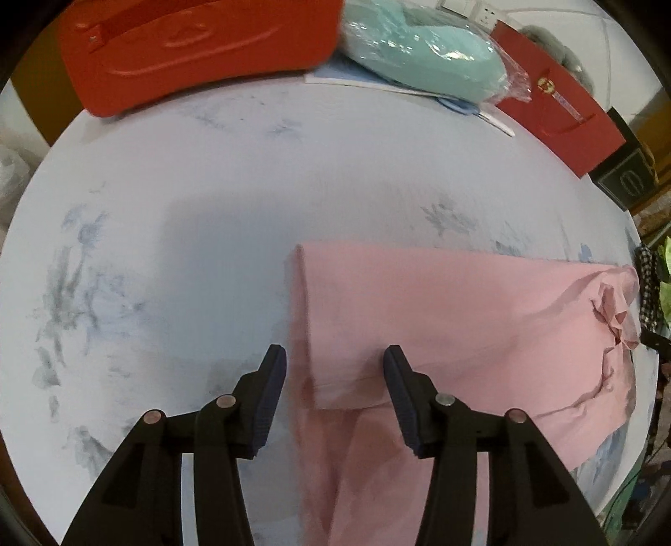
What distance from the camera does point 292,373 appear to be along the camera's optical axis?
4.83 inches

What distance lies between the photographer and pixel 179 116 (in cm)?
17.0

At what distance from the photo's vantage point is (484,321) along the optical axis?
0.452 feet

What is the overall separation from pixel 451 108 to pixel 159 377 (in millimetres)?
353

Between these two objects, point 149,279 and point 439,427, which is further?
point 149,279

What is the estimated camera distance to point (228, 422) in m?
0.068

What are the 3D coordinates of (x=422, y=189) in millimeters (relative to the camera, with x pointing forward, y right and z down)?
(173, 64, -67)

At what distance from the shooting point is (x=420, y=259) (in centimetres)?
14.7

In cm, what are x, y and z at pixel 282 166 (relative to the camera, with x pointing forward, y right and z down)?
(16.2, -3.5, -7.9)

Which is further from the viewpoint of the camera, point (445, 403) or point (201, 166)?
point (201, 166)

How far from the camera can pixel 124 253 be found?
0.129 m

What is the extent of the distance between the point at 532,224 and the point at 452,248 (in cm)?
11.5

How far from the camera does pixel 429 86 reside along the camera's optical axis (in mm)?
208

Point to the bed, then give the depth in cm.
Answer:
(210, 202), 14.7 cm

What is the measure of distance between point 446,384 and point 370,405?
0.044 metres

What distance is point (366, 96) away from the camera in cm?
20.4

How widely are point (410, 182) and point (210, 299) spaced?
0.505 ft

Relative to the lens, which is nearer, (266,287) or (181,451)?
(181,451)
